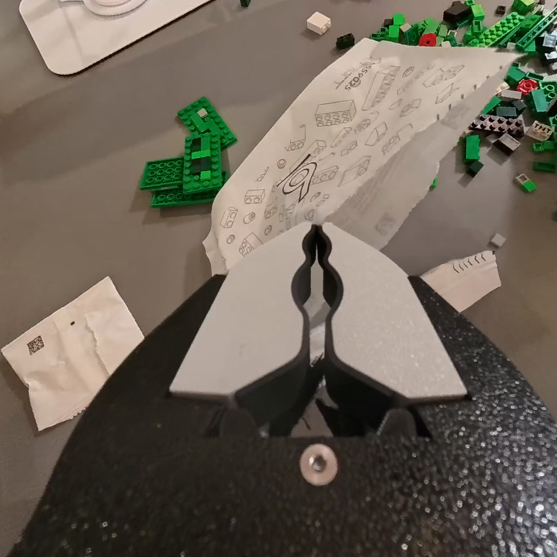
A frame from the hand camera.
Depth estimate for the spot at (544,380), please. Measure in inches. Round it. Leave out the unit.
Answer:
8
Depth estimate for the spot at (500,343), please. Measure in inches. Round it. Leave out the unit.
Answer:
8
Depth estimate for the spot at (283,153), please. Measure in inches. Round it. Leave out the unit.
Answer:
8
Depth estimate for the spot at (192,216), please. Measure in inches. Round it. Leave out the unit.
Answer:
11
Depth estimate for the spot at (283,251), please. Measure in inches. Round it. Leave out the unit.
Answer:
4
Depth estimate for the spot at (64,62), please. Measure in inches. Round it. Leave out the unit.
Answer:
14
